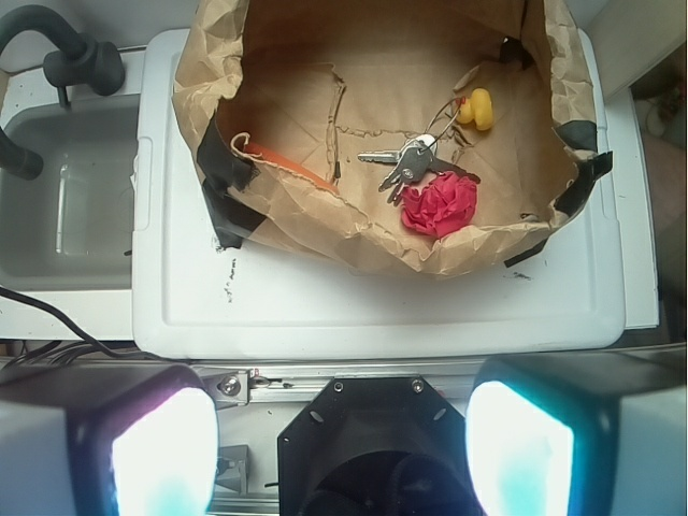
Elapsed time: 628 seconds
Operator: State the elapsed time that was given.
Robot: The elapsed time is 628 seconds.
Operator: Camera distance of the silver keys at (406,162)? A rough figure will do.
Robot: About 11 inches.
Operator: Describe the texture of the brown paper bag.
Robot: The brown paper is creased and wrinkled, with patches of black tape on it.
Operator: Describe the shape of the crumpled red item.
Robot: It is a rough, roundish ball with many folds.
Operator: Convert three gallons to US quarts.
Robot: 12 quarts
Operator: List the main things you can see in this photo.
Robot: Paper bag, keys, yellow rubber duck, crumpled red paper, orange object, sink, faucet, white lid
